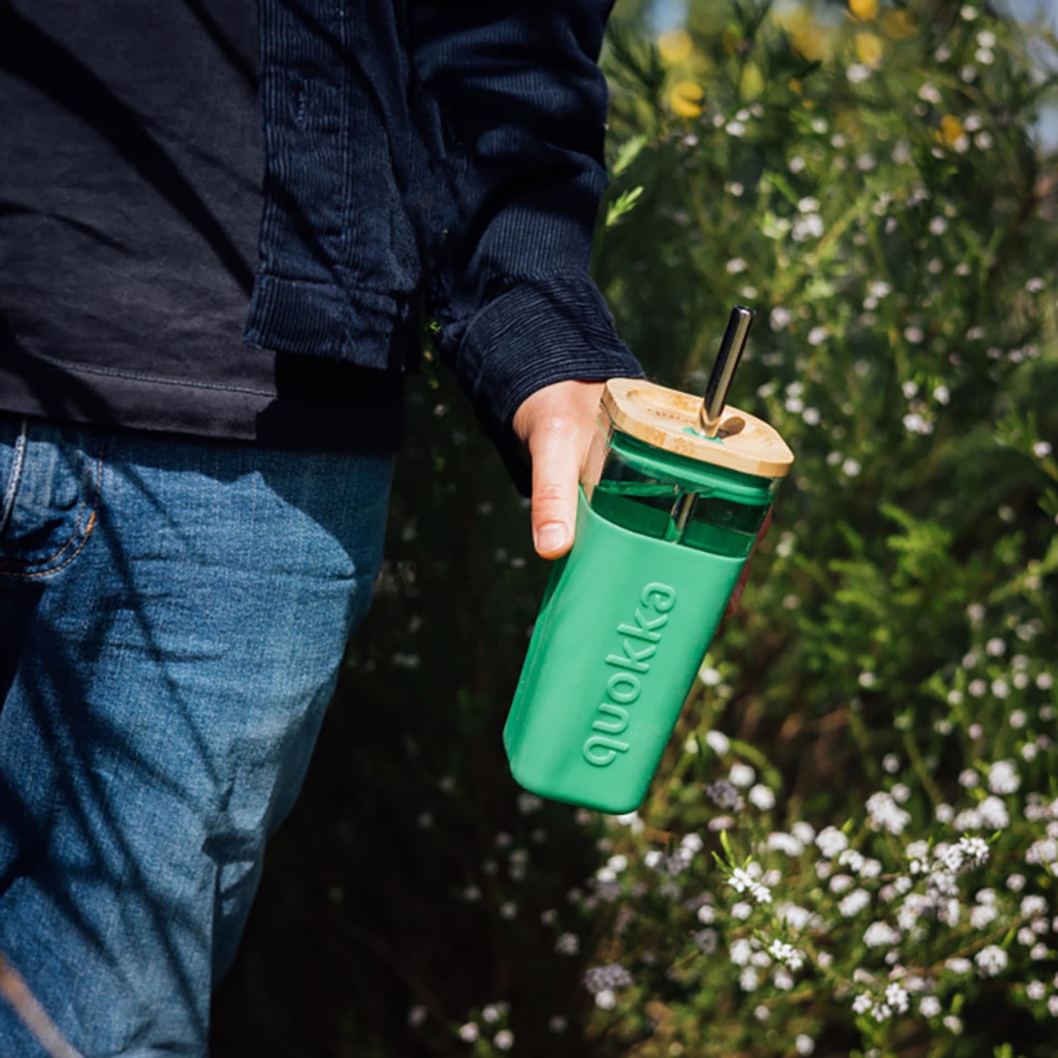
Q1. How wide is the stainless steel straw where the fingers would close on it in inches?
A1. 0.3 in.

Q2. How wide is the embossed quokka logo where the fingers would close on it in inches?
A2. 0.6 in.

Q3. How wide is the green tumbler where the fingers would close on it in inches?
A3. 2.7 in.

Q4. wondering how long the bamboo lid is
Give it in inches.
A4. 3.2 in.

Q5. Find the distance between the embossed quokka logo and the camera. Give it in inches.
A5. 26.6 in.

Q6. The green tumbler — how long is it in inches?
A6. 8.5 in.

Q7. Guess the length of the embossed quokka logo. Give it in inches.
A7. 3.2 in.

